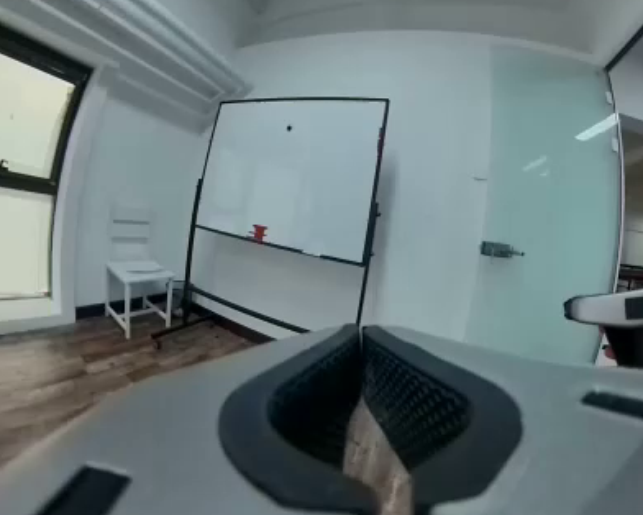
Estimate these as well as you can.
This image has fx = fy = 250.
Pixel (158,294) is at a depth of 2.18 meters.
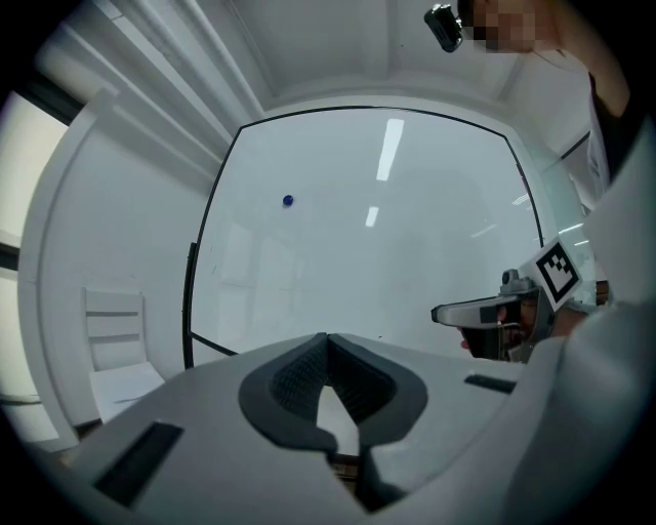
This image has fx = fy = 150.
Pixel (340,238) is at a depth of 0.38 meters.
